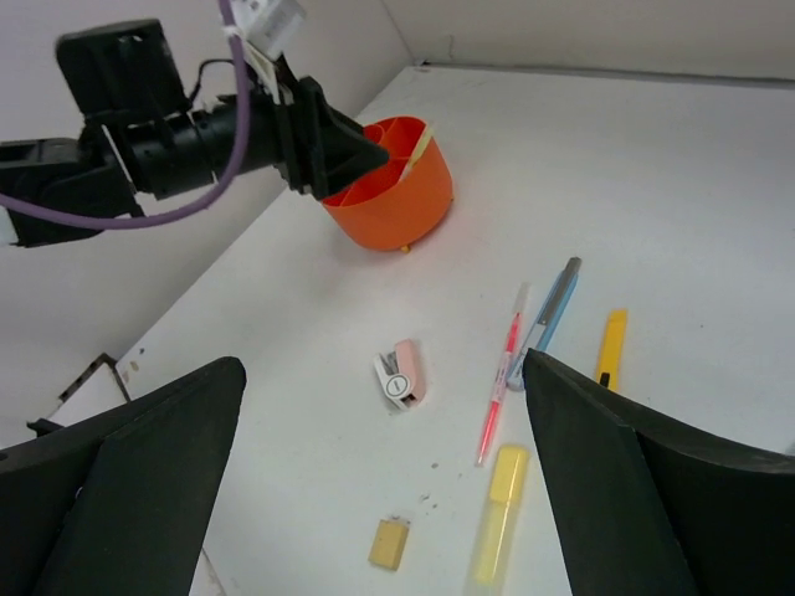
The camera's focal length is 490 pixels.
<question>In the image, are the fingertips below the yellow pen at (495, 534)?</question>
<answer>No.</answer>
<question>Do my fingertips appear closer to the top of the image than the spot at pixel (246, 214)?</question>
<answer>No.</answer>
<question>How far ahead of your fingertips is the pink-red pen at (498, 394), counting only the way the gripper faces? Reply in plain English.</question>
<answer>The pink-red pen at (498, 394) is 126 mm ahead.</answer>
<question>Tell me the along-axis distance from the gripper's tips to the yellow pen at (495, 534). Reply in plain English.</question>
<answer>16 mm in the pointing direction.</answer>
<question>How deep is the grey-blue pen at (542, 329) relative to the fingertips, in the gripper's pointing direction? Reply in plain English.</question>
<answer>176 mm in the pointing direction.</answer>
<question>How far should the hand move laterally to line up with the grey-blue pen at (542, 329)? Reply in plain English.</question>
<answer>I'd say 131 mm right.</answer>
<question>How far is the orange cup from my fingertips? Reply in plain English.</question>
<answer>roughly 390 mm</answer>
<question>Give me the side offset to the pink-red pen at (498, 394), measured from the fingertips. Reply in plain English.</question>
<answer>For the pink-red pen at (498, 394): 90 mm right.</answer>
